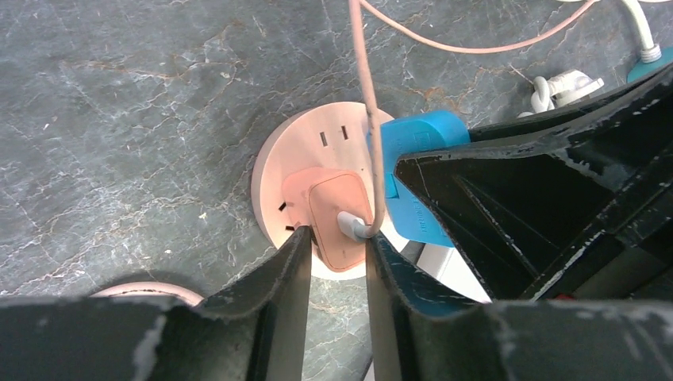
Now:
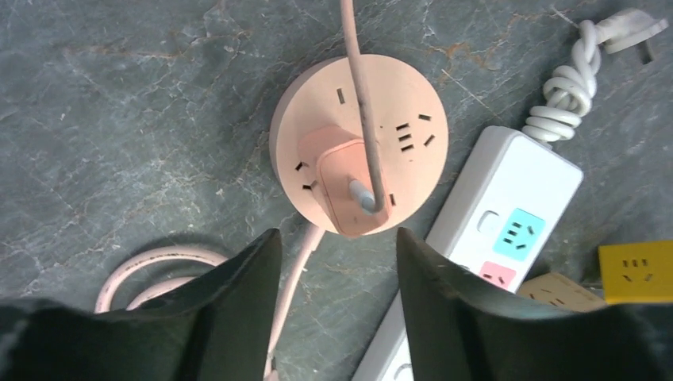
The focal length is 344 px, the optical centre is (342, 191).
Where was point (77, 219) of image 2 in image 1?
[40, 239]
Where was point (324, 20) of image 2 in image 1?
[316, 57]
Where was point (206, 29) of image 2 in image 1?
[205, 56]
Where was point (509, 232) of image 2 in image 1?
hidden
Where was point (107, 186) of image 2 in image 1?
[81, 203]
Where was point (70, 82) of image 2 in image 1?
[61, 93]
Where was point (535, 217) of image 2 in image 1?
hidden
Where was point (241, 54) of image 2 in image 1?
[237, 81]
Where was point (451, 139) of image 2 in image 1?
hidden
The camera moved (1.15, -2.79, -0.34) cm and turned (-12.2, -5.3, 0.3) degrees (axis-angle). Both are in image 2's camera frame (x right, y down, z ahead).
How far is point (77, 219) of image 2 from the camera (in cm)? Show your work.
Match in image 1: (40, 239)
Lens distortion: small
Corrected for the turn = (40, 239) rotated by (12.2, 5.3, -0.3) degrees = (94, 166)
Shift in y = 166 - 219 = -53 px
Pixels from centre = 166 - 191 = -25 px
Depth = (focal length * move down - pixels from centre * move ahead) / shift = (344 * (-2.79) - (-25) * (-0.34)) / (-53) = (-959.76 - 8.5) / (-53) = -968.26 / (-53) = 18.3 cm
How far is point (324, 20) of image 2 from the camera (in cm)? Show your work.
Match in image 1: (316, 57)
Lens distortion: small
Corrected for the turn = (316, 57) rotated by (12.2, 5.3, -0.3) degrees = (346, -36)
Shift in y = -36 - 20 = -56 px
Pixels from centre = -36 - 191 = -227 px
Depth = (focal length * move down - pixels from centre * move ahead) / shift = (344 * (-2.79) - (-227) * (-0.34)) / (-56) = (-959.76 - 77.18) / (-56) = -1036.94 / (-56) = 18.5 cm
